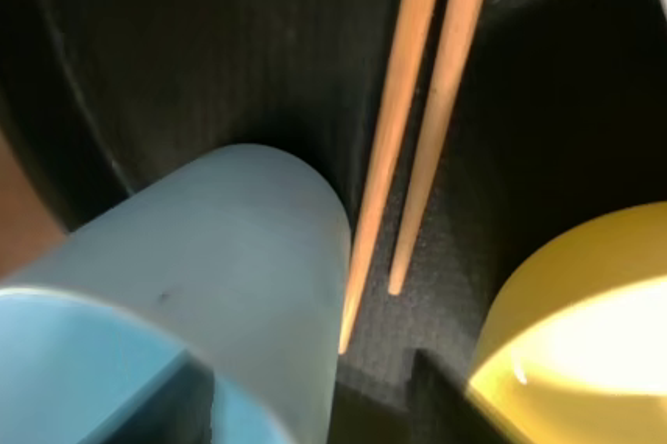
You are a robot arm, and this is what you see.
How far does the hand have to reach forward to get level with the yellow bowl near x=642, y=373, in centimeters?
4.3 cm
Using the camera on the wrist, should the hand be nudged up or down to point right at the yellow bowl?
Down
What lateral offset separates the yellow bowl from the gripper's fingertips, in centimeters?
Right by 10.0 cm
